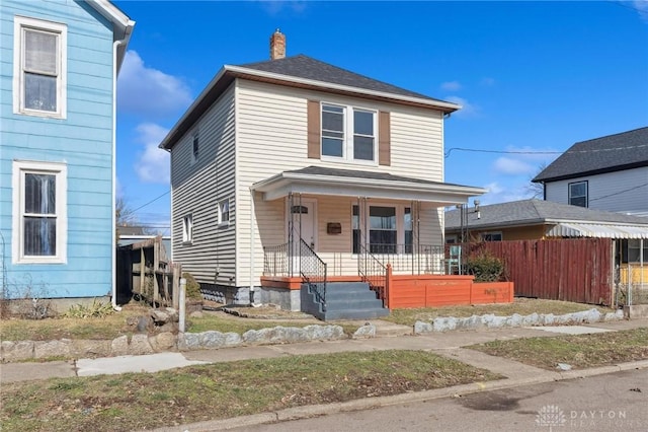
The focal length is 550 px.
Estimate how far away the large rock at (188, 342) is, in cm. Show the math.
Edge pixels: (177, 341), (199, 341)
Real size ≈ 33.5 cm
Apparent size = 199 - 177 = 22 px
Distance from the camera = focal length * real size / apparent size = 550 * 33.5 / 22 = 837.5 cm
